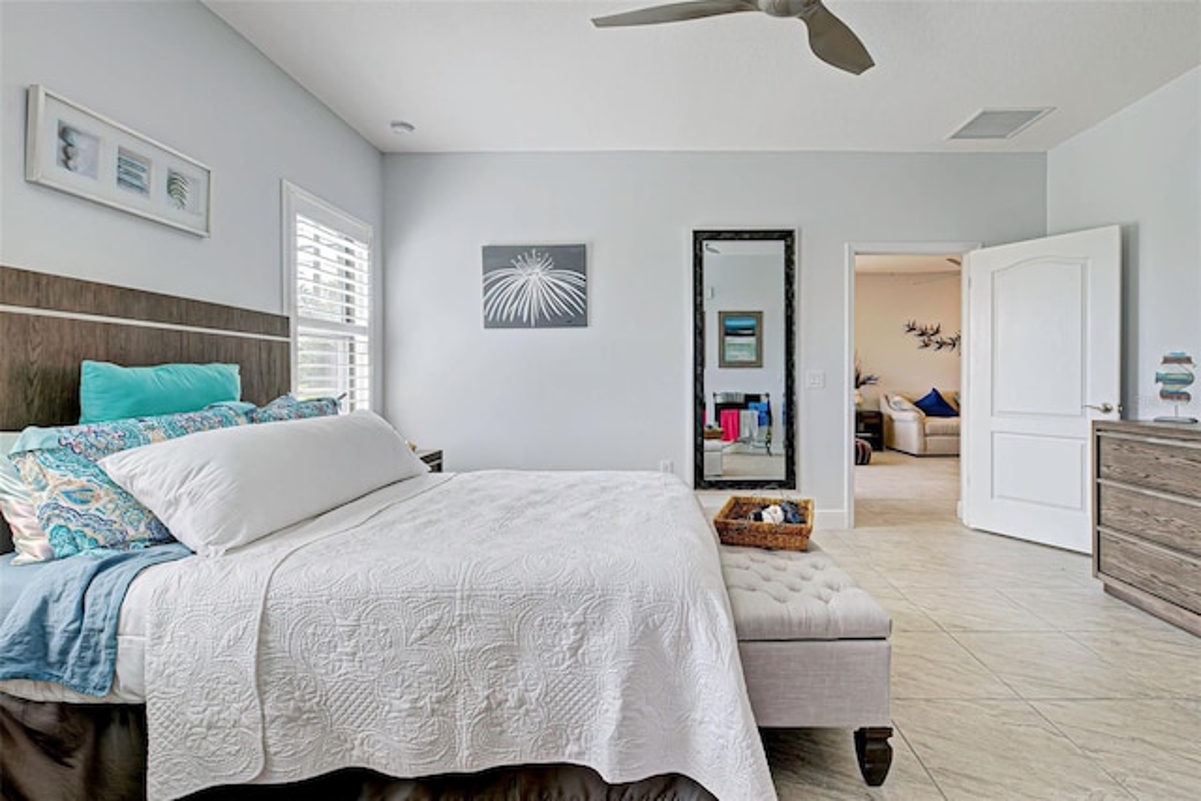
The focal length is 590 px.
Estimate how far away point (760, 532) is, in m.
2.133
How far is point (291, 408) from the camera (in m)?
2.395
